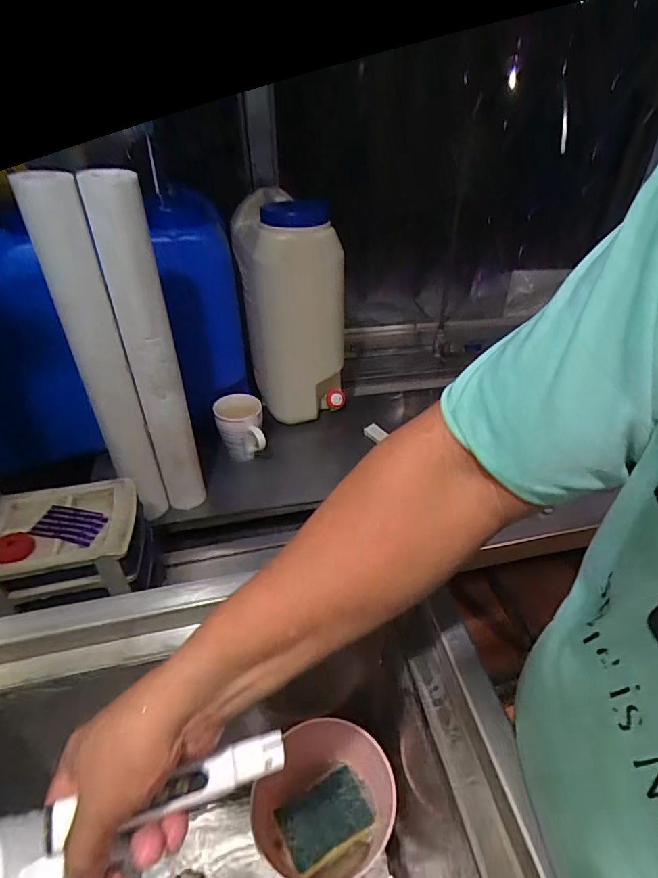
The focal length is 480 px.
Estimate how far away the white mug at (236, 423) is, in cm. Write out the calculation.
Endpoints: (239, 393), (239, 462)
Real size ≈ 13.1 cm
Apparent size = 462 − 393 = 69 px
Distance = focal length × real size ÷ apparent size = 480 × 13.1 ÷ 69 = 91.1 cm
